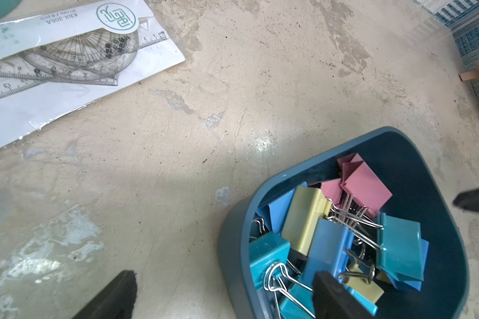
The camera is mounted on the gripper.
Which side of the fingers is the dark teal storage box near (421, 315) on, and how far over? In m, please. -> 0.168 m right to line up with the dark teal storage box near (421, 315).
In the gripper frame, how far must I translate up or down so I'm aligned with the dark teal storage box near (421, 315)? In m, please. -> The up/down move of the end effector in its own frame that lines it up with the dark teal storage box near (421, 315) is 0.109 m down.
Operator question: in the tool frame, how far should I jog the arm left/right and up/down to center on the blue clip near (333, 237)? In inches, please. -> To center the blue clip near (333, 237) on the tool axis, the gripper moves 3.1 in right and 1.4 in down.
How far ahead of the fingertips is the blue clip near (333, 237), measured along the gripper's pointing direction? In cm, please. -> Approx. 5.8 cm.
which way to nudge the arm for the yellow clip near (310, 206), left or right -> That's right.
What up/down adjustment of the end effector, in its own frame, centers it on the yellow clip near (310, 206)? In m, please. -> For the arm to point straight at the yellow clip near (310, 206), its up/down shift in gripper coordinates is 0.020 m down.
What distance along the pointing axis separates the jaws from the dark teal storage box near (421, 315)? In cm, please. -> About 4.8 cm.
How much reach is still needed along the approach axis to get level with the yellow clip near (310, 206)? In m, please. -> 0.076 m forward.
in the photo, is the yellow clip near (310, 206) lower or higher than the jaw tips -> In the photo, the yellow clip near (310, 206) appears higher than the jaw tips.
